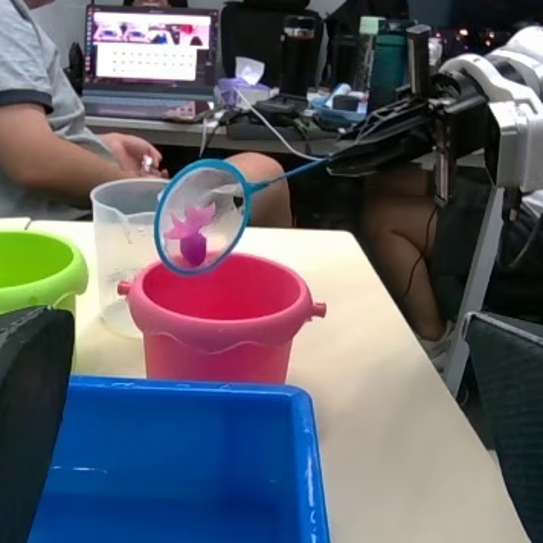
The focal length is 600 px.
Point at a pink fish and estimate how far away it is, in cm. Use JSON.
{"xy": [185, 231], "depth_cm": 39.7}
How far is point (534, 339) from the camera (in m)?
0.083
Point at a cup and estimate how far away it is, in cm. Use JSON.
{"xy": [127, 246], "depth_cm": 46.8}
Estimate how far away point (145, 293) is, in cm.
38.9
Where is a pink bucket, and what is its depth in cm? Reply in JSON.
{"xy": [224, 324], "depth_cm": 34.7}
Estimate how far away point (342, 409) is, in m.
0.445
